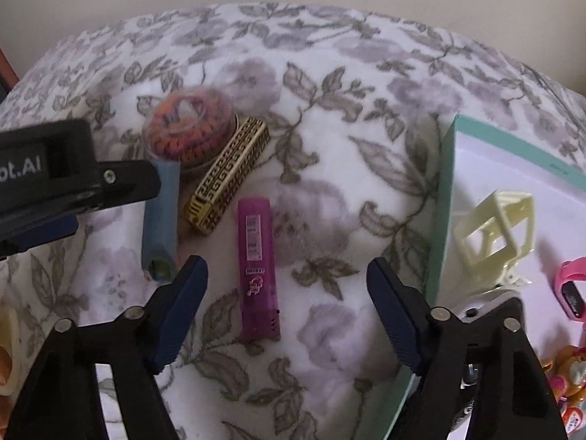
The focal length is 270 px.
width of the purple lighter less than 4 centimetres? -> Yes
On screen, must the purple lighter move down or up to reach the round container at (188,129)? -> Up
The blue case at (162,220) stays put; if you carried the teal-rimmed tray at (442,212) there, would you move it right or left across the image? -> Left
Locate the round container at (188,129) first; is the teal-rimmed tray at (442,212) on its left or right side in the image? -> Right
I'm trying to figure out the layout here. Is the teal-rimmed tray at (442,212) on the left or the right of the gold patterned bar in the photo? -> Right
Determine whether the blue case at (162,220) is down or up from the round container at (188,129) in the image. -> Down
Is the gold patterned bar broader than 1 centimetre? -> Yes
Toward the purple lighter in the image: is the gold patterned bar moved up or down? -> Down
